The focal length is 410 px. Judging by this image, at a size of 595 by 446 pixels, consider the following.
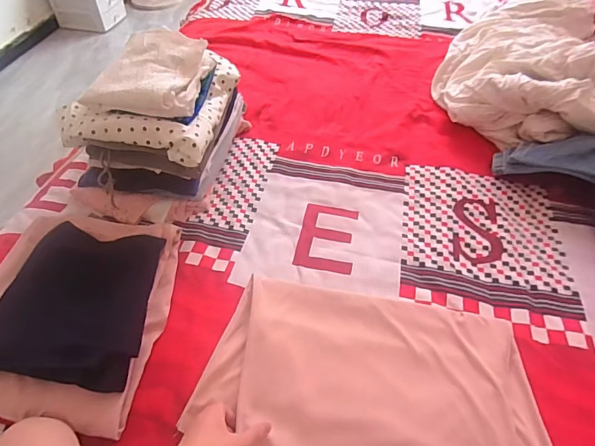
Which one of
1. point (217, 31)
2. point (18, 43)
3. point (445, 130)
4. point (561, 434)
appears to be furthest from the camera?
point (18, 43)

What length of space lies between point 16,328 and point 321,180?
0.626 meters

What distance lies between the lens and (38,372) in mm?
588

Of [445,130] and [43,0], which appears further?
[43,0]

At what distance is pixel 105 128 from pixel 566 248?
0.891 m

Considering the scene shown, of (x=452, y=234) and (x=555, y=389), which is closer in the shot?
(x=555, y=389)

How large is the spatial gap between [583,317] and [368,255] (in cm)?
35.3

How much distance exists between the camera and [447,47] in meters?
1.284

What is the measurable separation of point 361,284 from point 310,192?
0.244 metres

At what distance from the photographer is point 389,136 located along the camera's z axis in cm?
101.8

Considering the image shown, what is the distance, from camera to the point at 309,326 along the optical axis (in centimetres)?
67.4

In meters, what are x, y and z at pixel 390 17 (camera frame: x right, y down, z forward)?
(0.329, -0.731, 1.432)

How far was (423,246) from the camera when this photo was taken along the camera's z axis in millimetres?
803

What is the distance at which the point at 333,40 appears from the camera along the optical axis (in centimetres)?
130.8

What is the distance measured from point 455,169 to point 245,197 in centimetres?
47.3

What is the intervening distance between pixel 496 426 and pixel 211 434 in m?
0.379

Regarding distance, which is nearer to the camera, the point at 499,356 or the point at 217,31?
the point at 499,356

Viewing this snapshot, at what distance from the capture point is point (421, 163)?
960 millimetres

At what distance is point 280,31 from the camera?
4.326ft

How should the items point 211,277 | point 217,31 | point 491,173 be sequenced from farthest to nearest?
point 217,31
point 491,173
point 211,277

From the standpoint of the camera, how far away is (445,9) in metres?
1.466

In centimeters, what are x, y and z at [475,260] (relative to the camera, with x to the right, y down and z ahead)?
(32.9, 6.7, 79.0)

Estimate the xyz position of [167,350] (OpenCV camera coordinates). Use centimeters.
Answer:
(-20.5, 19.9, 64.1)
